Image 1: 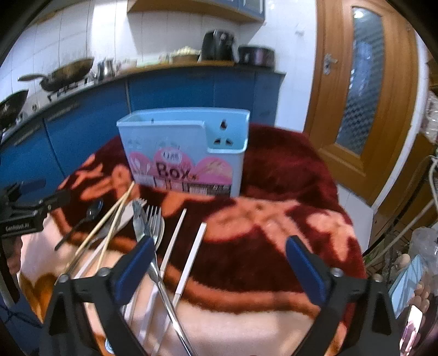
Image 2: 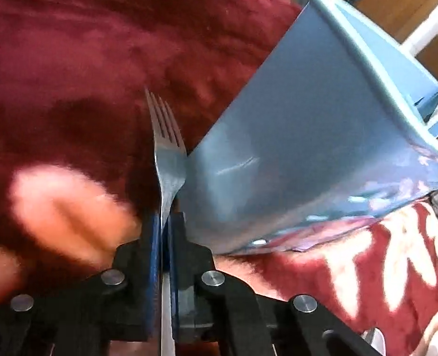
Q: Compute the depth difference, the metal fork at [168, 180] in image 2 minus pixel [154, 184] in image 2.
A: -0.8 inches
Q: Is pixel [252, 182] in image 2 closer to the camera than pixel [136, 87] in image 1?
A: Yes
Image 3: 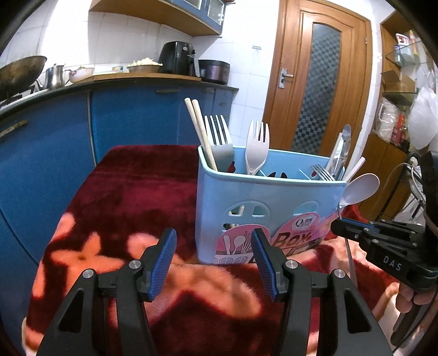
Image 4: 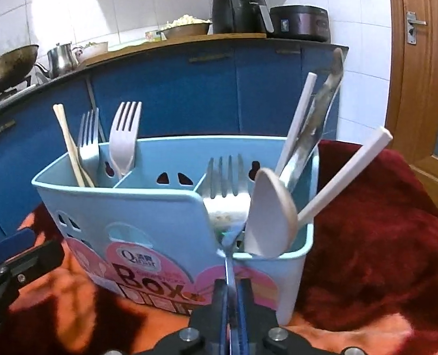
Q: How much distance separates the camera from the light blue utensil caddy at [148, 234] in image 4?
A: 4.8 inches
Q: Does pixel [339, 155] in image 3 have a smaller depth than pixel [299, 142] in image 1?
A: Yes
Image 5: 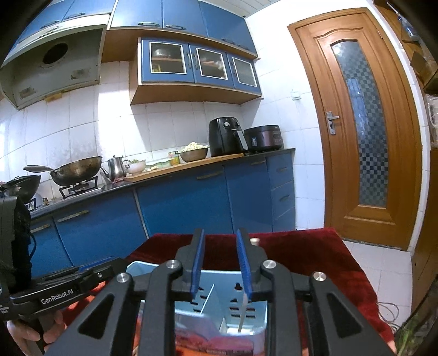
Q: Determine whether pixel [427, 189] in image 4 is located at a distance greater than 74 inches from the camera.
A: No
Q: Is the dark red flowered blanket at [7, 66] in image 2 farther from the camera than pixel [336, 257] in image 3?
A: No
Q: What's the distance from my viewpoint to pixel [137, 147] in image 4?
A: 7.0 inches
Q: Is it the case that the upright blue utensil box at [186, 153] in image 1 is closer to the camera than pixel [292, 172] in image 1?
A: Yes
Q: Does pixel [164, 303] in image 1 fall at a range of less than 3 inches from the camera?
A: No
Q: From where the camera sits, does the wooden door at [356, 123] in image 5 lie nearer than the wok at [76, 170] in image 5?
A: No
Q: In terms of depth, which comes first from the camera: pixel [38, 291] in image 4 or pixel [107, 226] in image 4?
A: Pixel [107, 226] in image 4
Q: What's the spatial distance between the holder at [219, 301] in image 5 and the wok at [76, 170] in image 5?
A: 30.5 inches
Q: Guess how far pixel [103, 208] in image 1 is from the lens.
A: 8.4 inches
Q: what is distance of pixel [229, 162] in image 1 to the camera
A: 8.3 inches
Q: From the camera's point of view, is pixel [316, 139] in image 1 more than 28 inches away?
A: Yes
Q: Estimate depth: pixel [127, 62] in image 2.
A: 6.2 inches
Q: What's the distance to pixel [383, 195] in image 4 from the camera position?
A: 9.7 inches
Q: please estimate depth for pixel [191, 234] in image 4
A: 4.5 inches
